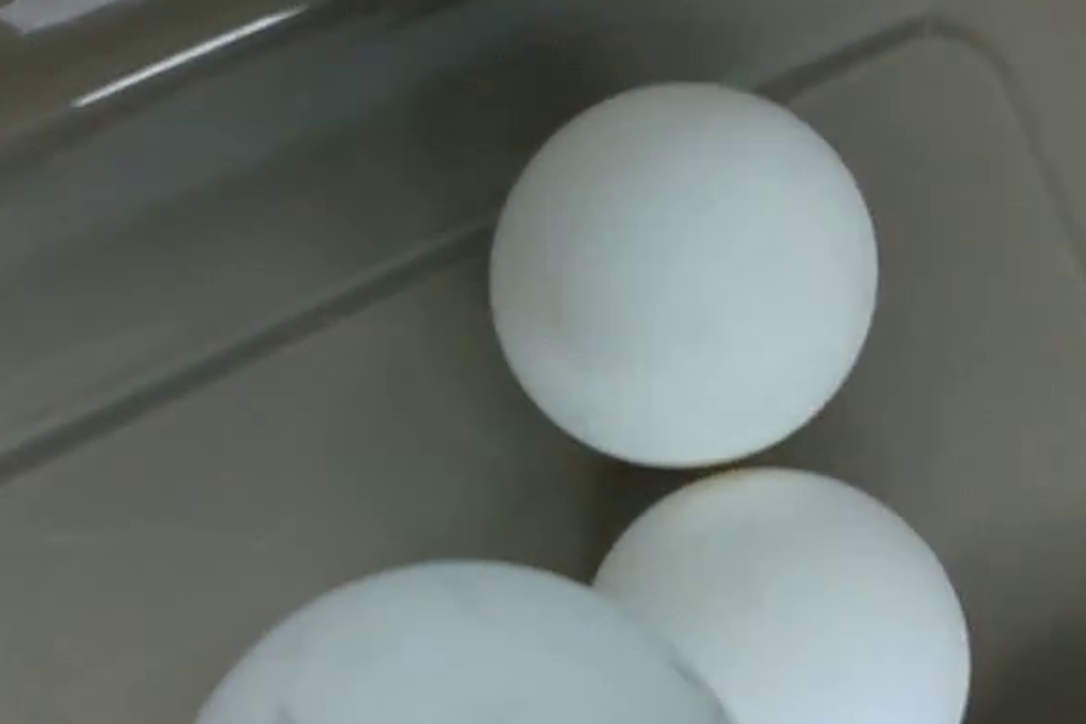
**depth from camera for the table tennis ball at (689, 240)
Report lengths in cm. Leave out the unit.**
16.7

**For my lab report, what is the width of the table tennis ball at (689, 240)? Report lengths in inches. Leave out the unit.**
1.5

